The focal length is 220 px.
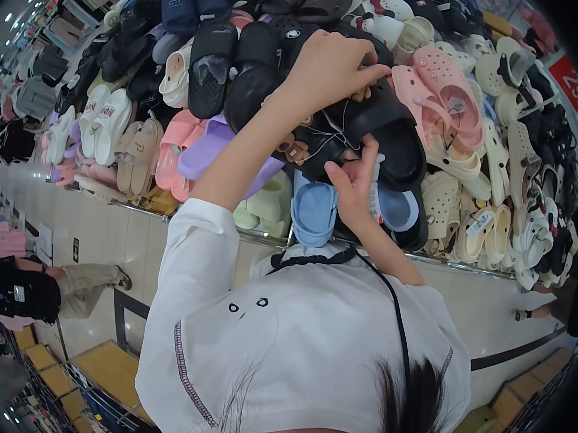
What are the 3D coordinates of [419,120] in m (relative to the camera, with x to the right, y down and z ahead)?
(0.246, -0.176, 0.332)

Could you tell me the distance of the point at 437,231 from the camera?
1.566 ft

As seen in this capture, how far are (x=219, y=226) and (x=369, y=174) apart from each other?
7.68 inches

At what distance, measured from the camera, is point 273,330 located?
19.3 cm

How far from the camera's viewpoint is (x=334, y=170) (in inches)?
9.53

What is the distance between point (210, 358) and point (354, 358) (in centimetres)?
13.3

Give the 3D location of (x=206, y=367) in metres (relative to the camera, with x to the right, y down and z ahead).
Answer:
(-0.063, 0.125, 0.141)

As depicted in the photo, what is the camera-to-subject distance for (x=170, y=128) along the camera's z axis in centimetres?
52.1

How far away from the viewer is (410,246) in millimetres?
464

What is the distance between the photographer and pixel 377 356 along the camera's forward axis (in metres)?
0.176

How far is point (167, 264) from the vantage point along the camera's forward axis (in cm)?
21.3

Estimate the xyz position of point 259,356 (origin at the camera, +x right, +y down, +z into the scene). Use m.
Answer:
(-0.023, 0.123, 0.165)

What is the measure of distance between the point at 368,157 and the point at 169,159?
53.0 centimetres

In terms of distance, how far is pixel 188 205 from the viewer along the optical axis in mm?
263

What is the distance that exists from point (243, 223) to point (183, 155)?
29.3cm

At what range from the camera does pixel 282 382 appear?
145 millimetres
